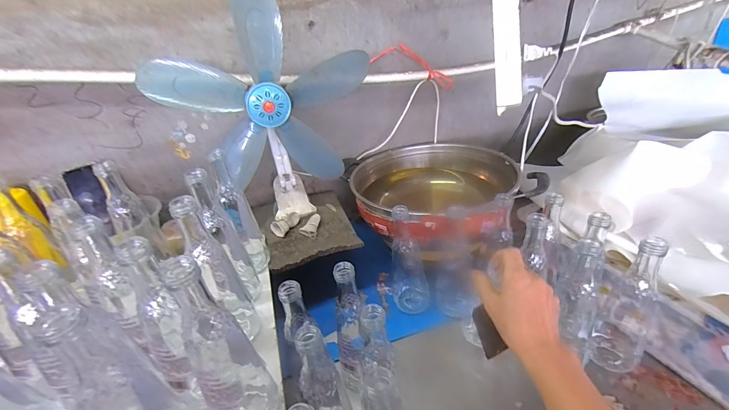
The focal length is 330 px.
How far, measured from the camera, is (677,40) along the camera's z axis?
79.1 centimetres

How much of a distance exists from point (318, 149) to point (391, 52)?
276 millimetres

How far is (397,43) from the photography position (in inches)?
28.20

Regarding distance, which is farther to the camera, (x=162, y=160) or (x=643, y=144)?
(x=162, y=160)

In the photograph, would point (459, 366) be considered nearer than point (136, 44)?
Yes

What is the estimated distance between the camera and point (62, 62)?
0.591 m

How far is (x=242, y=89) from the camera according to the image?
57.3 centimetres

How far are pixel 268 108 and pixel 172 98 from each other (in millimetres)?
156

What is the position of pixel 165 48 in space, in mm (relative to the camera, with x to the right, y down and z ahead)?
(-369, -291, 610)

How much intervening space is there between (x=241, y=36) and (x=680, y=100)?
93.0 cm

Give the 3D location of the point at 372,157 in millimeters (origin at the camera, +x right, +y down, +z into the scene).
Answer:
(21, -116, 798)

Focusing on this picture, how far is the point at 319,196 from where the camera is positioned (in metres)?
0.811

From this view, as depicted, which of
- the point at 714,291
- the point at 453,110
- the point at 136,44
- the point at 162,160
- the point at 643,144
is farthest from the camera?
the point at 453,110

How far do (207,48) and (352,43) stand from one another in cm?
28.4

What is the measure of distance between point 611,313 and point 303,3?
2.442 feet

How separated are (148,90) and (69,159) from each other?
268 millimetres

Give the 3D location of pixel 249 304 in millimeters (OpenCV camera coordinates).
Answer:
(-155, 135, 443)

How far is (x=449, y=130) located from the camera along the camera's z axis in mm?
873

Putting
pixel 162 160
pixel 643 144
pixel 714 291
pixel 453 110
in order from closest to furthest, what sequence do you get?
pixel 714 291 → pixel 643 144 → pixel 162 160 → pixel 453 110

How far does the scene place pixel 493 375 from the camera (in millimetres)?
492

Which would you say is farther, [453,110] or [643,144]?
[453,110]

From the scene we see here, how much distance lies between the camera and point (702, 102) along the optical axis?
0.717 metres

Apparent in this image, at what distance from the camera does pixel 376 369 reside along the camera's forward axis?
407mm
